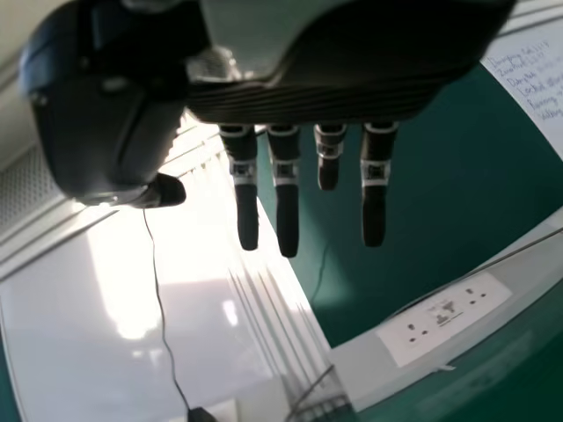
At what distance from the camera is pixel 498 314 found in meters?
0.439

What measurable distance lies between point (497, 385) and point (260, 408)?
13.53 inches

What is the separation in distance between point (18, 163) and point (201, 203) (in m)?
0.648

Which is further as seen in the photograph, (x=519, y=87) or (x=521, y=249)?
(x=519, y=87)

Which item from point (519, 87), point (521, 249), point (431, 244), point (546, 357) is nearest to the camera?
point (546, 357)

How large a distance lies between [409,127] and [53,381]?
955 mm

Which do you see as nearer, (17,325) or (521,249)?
(521,249)

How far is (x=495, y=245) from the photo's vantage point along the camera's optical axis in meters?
0.566

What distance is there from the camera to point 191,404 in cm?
52.2

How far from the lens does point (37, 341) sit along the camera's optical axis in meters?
0.580

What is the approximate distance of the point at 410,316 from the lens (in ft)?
1.665

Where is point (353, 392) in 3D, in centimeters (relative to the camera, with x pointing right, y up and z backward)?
(7.6, -26.1, -43.4)

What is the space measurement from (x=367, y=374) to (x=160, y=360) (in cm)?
37.9

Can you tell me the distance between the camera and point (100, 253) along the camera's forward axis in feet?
2.132

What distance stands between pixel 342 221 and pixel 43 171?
0.793 meters

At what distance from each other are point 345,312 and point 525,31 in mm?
943

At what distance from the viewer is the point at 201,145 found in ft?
2.329

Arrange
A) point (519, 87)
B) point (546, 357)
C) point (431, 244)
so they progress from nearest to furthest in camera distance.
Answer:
point (546, 357) < point (431, 244) < point (519, 87)

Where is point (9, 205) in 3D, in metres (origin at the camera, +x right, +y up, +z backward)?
(-0.814, 0.017, -0.713)

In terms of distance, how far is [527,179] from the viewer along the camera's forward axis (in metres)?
0.608

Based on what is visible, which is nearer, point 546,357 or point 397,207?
point 546,357

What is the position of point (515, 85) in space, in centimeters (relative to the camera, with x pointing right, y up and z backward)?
(53.8, 31.5, -69.4)

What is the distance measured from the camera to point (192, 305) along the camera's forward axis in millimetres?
593
